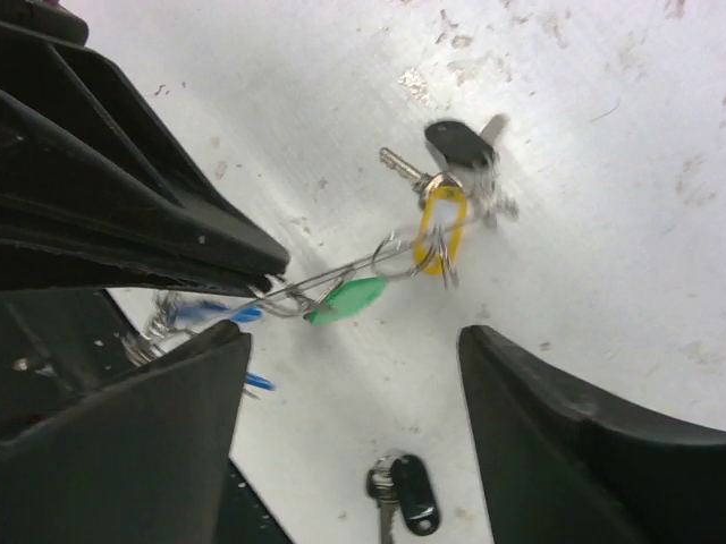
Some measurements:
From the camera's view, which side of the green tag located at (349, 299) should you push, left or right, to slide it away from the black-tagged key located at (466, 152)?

right

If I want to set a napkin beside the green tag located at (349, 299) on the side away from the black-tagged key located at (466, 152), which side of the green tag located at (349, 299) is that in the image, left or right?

left

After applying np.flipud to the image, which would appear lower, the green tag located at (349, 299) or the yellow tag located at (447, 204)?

the yellow tag

